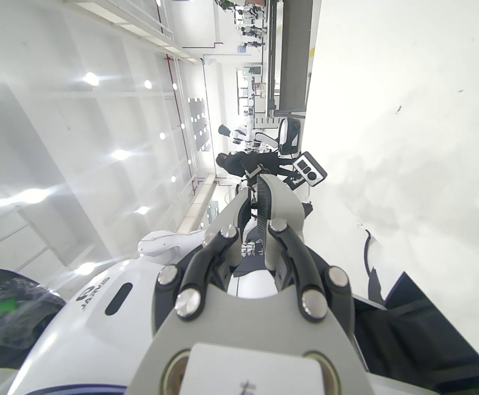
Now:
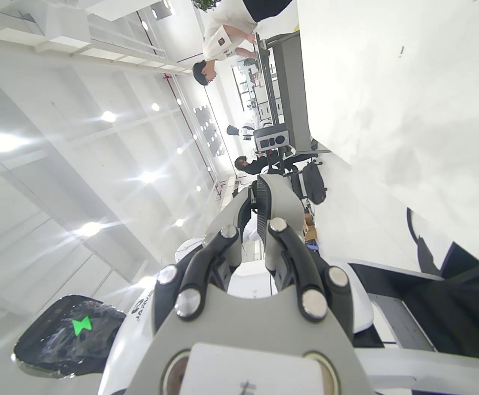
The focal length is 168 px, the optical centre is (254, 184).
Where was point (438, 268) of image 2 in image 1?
[383, 298]
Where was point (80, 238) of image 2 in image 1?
[16, 204]
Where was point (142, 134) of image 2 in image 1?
[125, 108]
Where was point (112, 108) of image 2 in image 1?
[97, 70]
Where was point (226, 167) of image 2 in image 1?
[208, 164]
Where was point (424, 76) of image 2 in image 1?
[412, 135]
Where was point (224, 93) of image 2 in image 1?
[223, 92]
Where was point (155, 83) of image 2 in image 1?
[154, 60]
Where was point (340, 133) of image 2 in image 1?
[330, 161]
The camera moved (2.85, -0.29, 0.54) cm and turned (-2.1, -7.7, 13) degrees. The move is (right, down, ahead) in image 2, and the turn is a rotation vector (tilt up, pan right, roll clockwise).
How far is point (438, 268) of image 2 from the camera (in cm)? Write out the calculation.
In image 1: (383, 298)
Lens distortion: small
Without the rotation = (383, 298) rotated by (2.1, 7.7, -13) degrees = (445, 266)
Shift in x = 445 - 438 = 7 px, too small to triangulate
Estimated depth ≈ 57.6 cm
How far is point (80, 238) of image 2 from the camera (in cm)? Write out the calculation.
In image 1: (16, 204)
Lens distortion: small
Without the rotation = (16, 204) rotated by (2.1, 7.7, -13) degrees = (82, 238)
Shift in x = 82 - 80 = 2 px, too small to triangulate
Estimated depth ≈ 414.7 cm
